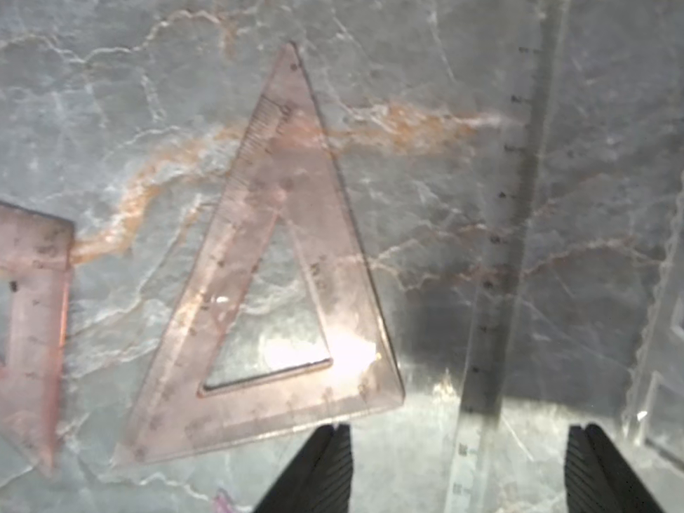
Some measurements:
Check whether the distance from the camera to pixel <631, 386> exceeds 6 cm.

yes

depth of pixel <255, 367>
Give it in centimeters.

14 cm, roughly.

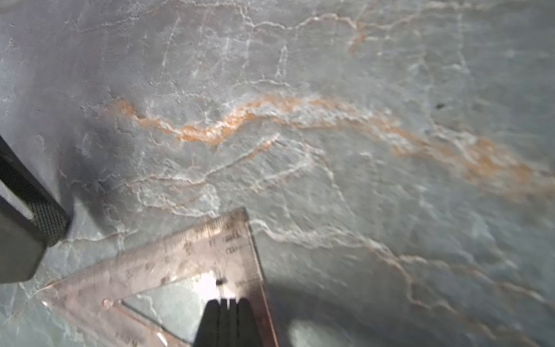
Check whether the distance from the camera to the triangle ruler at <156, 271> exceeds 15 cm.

no

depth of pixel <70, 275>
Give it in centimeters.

14 cm, roughly.

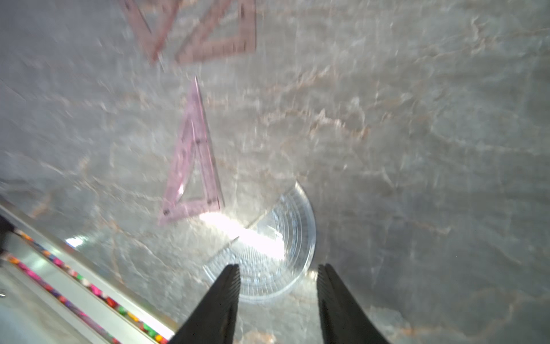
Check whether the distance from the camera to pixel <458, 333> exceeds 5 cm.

yes

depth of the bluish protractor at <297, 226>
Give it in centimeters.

15 cm, roughly.

